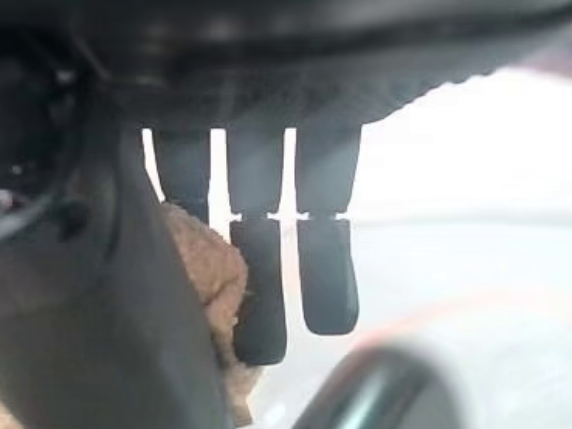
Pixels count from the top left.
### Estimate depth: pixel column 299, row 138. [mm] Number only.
103

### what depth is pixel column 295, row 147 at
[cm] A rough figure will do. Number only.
11

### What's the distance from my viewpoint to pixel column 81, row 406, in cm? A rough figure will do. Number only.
6

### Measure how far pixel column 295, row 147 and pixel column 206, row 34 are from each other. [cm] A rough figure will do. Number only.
5

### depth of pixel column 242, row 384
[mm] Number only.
108

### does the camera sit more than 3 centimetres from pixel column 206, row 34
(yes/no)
yes

